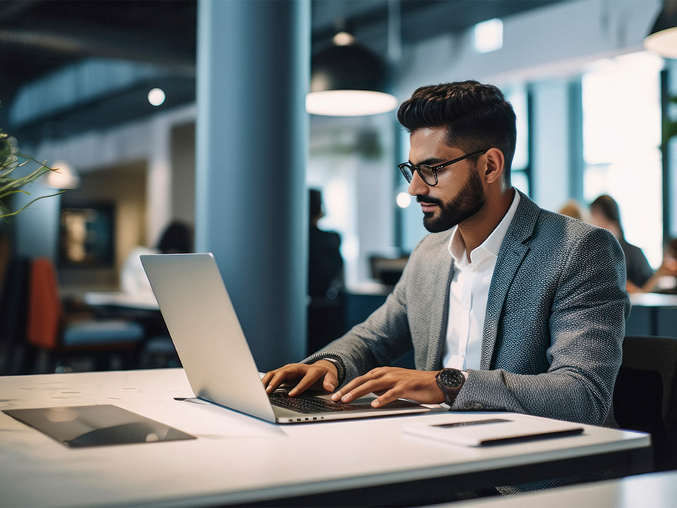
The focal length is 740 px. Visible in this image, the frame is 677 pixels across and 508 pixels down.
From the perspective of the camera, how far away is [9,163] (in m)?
1.19

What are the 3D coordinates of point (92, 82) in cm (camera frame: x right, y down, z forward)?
(-334, -234, 1016)

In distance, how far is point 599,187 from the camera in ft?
27.1

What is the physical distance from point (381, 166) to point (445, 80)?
6.76 ft

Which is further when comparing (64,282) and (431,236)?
(64,282)

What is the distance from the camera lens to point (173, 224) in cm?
577

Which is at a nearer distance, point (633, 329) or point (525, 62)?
point (633, 329)

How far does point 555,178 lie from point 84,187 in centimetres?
779

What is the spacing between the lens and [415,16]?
7.90 meters

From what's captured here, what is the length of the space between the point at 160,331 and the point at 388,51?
4.81 meters

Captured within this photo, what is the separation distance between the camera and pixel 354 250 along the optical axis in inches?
433

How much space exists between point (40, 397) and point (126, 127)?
10727 mm

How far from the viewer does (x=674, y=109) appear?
737 centimetres

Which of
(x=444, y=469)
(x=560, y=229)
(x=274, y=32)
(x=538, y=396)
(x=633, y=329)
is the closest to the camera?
(x=444, y=469)

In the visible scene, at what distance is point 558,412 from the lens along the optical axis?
1.34 meters

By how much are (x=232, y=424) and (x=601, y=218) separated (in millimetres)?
4739

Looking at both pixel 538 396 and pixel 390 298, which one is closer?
pixel 538 396

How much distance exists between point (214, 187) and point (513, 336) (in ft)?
4.59

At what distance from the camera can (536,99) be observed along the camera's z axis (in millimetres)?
8779

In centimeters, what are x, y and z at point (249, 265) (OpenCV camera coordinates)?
(-31, 4, 264)

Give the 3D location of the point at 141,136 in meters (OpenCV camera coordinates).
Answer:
(-2.97, -1.78, 11.26)

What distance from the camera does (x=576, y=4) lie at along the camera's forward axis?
708 centimetres

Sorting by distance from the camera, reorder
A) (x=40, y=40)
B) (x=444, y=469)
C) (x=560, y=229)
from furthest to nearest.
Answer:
(x=40, y=40) → (x=560, y=229) → (x=444, y=469)
